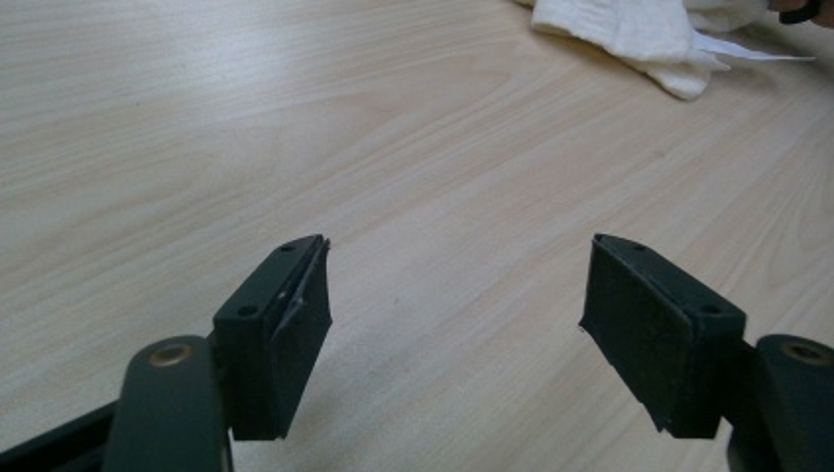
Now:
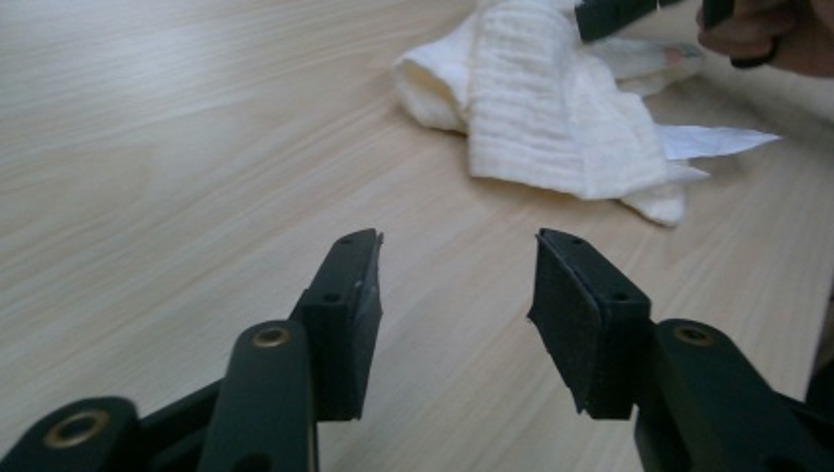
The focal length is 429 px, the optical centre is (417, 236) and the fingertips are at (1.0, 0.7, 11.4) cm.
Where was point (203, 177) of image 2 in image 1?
[323, 162]
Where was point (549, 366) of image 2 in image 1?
[615, 378]
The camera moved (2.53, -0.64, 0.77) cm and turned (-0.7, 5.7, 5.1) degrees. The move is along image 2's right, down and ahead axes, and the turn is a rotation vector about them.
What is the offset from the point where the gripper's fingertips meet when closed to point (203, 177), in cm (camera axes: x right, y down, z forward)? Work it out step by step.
Match in image 1: (323, 162)
Lens distortion: small
Without the rotation = (323, 162) rotated by (0.7, -5.7, -5.1) degrees = (270, 165)
Parallax in x = 270 - 203 = 67 px
Pixels from centre = 270 - 417 = -147 px
Depth = (focal length · move right - pixels from centre · move ahead) / parallax = (429 · 2.53 - (-147) · 0.77) / 67 = (1085.37 - (-113.19)) / 67 = 1198.56 / 67 = 17.9 cm
Right of the camera = (x - centre x) · depth / focal length = (203 - 417) · 17.9 / 429 = -8.9 cm
Down from the camera = (y - centre y) · depth / focal length = (177 - 236) · 17.9 / 429 = -2.5 cm
Offset = (right, down, depth) - fingertips = (-8.9, -2.5, 17.9) - (1.0, 0.7, 11.4) = (-9.9, -3.2, 6.5) cm
Between the fingers? no
